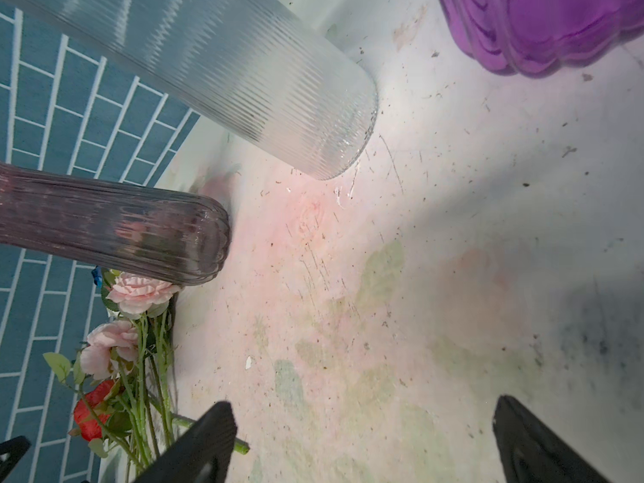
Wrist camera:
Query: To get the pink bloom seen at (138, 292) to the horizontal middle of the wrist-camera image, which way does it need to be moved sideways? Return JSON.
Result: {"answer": "right"}
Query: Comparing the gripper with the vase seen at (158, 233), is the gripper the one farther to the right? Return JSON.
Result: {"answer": true}
